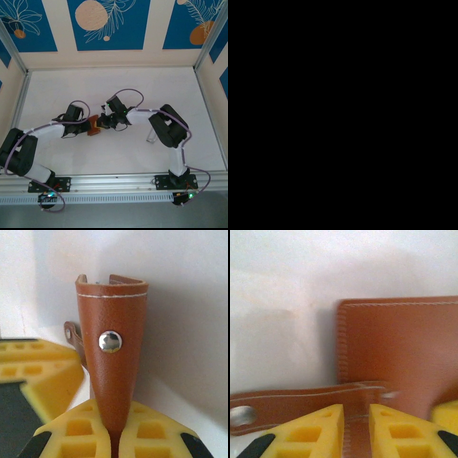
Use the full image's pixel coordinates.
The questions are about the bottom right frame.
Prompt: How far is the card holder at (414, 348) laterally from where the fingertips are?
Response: Something like 1.1 in right.

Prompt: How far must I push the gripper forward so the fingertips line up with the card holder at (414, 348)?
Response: 0.4 in or so.

